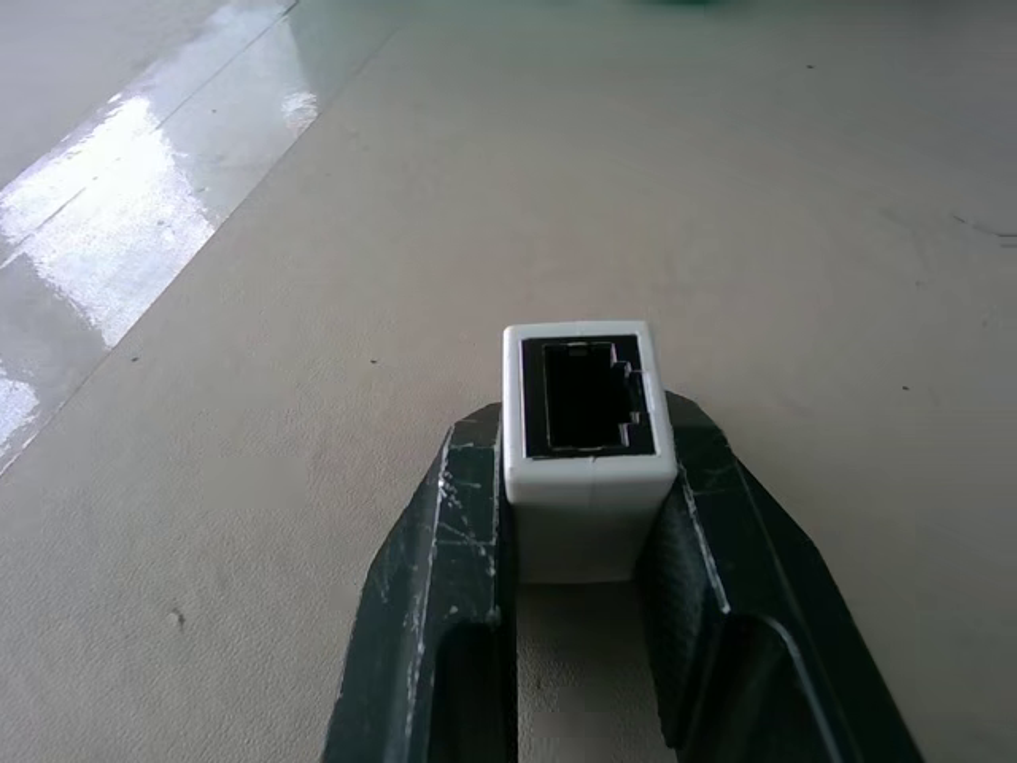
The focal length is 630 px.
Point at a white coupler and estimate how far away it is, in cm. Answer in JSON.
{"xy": [587, 506], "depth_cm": 7.0}
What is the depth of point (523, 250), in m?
0.13
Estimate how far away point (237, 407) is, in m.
0.11
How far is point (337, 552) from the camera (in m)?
0.09
